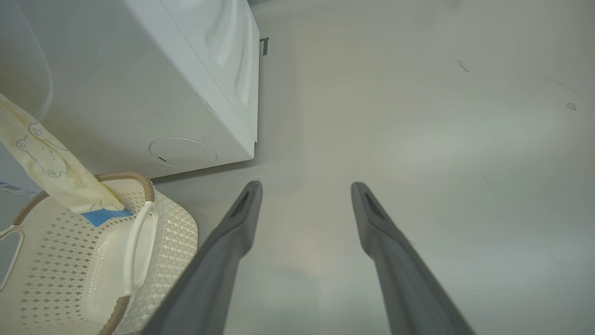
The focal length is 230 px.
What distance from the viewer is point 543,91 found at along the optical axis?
40.5cm

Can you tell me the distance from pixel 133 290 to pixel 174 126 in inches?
8.89

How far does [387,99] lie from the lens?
48.8 centimetres

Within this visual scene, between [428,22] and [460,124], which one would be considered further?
[428,22]

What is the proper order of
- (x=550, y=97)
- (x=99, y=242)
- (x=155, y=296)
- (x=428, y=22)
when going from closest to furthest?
(x=155, y=296) → (x=550, y=97) → (x=99, y=242) → (x=428, y=22)

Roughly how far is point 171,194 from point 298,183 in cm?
28.9

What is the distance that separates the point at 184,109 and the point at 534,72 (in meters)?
0.653

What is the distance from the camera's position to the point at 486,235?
1.075 ft

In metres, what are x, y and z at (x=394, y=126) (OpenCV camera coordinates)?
(0.193, -0.119, 0.453)

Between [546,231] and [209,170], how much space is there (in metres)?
0.596

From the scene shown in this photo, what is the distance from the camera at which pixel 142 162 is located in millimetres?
414

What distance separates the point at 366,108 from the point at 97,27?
0.444 m

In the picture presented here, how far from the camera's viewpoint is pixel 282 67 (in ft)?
2.046

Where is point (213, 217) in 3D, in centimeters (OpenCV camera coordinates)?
(-16.7, 6.2, 45.2)

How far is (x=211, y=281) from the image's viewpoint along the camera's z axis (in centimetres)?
6.4

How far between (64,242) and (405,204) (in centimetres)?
63.0

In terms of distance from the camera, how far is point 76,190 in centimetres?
32.6

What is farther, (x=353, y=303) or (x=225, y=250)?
(x=353, y=303)

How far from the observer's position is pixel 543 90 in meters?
0.407

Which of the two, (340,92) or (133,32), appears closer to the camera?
(133,32)

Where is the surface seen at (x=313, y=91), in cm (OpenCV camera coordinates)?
(3.8, -22.9, 55.2)

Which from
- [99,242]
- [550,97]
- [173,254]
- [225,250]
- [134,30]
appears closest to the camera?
[225,250]

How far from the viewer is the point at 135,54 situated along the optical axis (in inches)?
9.43
